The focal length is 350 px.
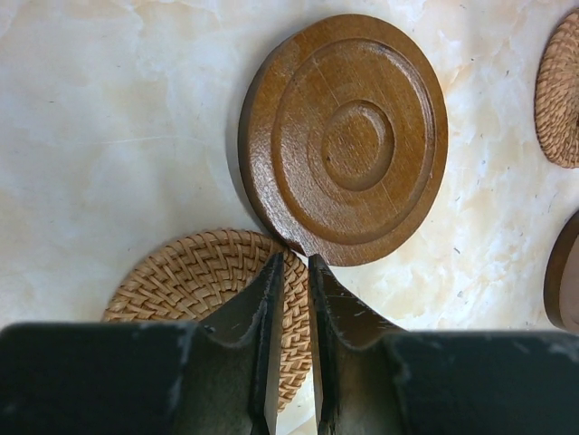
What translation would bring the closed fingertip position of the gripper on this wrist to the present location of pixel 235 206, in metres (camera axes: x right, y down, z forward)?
(-0.025, -0.024, -0.004)

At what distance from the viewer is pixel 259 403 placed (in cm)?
6.5

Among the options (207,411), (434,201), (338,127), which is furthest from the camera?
(434,201)

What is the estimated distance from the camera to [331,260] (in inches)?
6.37

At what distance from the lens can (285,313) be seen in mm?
158

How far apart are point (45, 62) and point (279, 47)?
8.0 centimetres

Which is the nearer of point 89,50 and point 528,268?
point 89,50

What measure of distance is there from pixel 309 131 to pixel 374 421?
11.9cm

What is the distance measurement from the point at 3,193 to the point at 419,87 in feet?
0.560

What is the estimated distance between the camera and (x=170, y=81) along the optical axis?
0.126m

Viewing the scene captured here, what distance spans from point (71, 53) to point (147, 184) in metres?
0.047

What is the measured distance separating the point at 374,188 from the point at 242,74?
77 millimetres

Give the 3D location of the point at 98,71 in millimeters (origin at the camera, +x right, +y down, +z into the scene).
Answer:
(-65, -49, 116)

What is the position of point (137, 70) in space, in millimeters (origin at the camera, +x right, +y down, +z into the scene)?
(-54, -51, 121)

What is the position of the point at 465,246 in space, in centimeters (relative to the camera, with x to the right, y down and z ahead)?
(10.7, 1.8, 21.9)

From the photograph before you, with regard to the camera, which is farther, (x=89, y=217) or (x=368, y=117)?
(x=368, y=117)

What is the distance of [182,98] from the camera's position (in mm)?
129

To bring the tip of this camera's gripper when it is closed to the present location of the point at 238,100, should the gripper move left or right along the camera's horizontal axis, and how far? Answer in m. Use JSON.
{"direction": "left", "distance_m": 0.023}

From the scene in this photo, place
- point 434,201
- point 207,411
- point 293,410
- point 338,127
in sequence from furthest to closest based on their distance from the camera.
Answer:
point 434,201 > point 293,410 > point 338,127 > point 207,411

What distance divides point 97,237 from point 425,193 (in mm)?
150

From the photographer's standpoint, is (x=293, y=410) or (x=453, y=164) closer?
(x=293, y=410)

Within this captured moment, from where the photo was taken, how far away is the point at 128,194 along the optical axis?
127 millimetres

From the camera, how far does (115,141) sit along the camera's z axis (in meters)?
0.122

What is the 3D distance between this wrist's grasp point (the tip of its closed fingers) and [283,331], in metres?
0.035

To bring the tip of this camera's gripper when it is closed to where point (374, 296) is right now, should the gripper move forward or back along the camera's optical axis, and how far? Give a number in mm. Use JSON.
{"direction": "forward", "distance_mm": 42}

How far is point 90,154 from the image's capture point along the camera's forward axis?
11.9 cm

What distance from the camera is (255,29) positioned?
13.7cm
